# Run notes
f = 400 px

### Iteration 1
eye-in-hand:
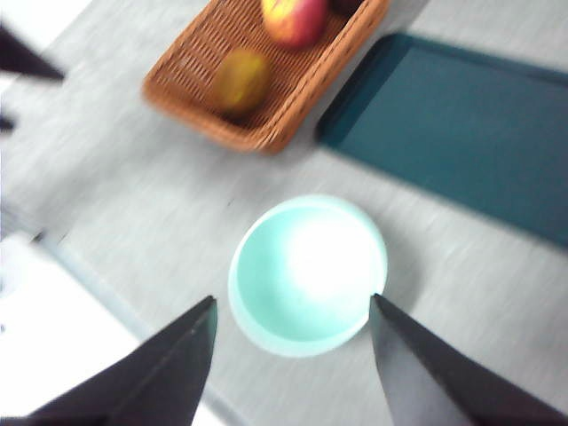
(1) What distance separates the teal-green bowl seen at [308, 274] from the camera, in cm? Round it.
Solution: Approximately 36 centimeters.
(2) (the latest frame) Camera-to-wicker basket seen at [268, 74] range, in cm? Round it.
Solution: Approximately 43 centimeters.

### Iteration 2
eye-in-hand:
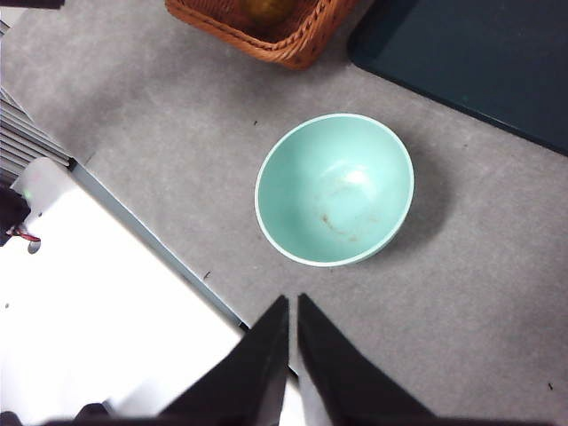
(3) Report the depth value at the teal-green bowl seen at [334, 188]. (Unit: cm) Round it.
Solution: Approximately 35 centimeters.

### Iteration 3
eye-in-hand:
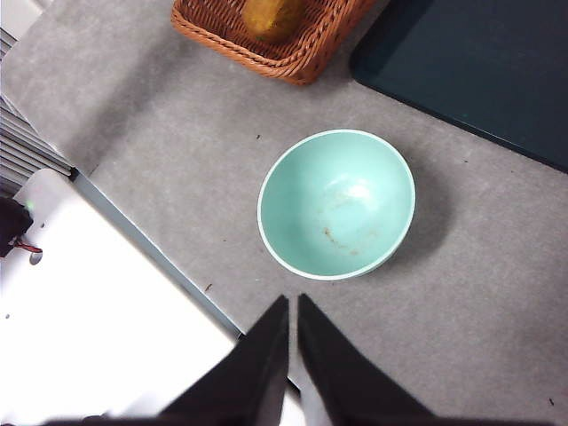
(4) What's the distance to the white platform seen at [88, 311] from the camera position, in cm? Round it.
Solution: Approximately 41 centimeters.
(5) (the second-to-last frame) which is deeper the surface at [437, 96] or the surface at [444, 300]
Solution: The surface at [437, 96].
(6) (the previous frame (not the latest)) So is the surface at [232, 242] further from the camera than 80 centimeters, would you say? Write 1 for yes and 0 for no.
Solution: 0
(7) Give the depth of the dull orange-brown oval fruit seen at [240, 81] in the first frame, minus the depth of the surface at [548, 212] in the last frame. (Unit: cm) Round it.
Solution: 12 centimeters.
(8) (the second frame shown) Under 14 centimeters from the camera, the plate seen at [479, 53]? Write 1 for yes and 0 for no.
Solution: 0
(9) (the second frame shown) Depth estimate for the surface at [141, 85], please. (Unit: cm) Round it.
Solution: Approximately 48 centimeters.
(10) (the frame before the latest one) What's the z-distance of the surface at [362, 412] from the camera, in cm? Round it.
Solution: Approximately 7 centimeters.
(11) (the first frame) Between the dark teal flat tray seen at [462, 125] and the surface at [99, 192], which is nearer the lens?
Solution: The dark teal flat tray seen at [462, 125].
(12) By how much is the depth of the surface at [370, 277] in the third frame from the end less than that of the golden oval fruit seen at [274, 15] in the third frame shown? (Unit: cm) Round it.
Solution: 6 centimeters.
